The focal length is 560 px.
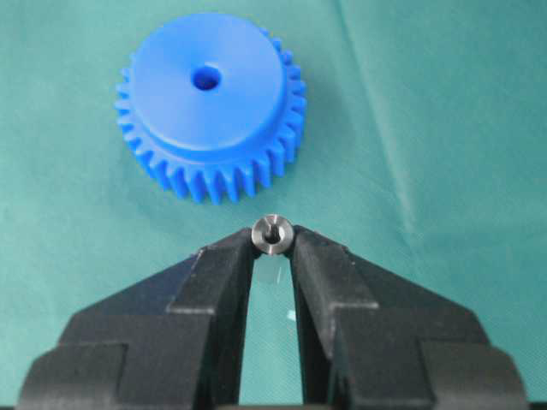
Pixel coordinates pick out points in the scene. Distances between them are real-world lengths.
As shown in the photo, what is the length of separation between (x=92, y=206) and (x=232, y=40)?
0.106 metres

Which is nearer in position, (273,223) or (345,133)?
(273,223)

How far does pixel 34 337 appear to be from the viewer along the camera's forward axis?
25.3cm

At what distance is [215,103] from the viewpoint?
0.231 meters

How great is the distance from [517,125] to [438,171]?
0.156ft

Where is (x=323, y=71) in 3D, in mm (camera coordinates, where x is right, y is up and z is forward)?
(26, 69, 291)

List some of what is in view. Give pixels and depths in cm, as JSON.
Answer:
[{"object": "shaft", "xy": [274, 234], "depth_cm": 15.9}]

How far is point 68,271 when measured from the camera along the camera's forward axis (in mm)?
263

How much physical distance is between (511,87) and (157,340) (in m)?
0.259

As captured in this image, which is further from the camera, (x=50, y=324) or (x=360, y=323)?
(x=50, y=324)

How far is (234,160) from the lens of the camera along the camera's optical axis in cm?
23.4

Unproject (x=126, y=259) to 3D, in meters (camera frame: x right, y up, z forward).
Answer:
(-0.070, -0.026, 0.263)

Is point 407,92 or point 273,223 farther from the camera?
point 407,92

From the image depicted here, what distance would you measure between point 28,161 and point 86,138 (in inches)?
1.21

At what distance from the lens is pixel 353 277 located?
10.7 centimetres

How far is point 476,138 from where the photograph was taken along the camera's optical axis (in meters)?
0.277

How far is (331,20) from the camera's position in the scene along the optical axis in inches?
11.81

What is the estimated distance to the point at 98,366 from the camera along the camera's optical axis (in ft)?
0.246
